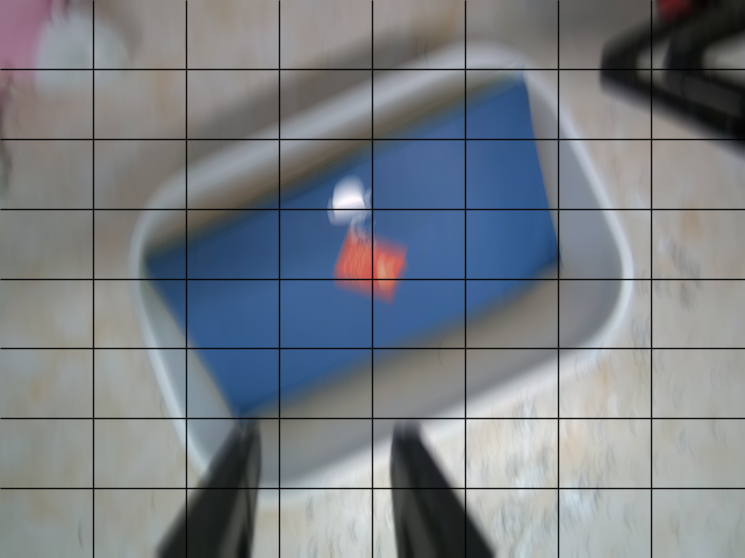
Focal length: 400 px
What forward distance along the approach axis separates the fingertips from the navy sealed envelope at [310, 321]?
~11.7 cm
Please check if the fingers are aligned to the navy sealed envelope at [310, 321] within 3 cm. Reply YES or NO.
NO
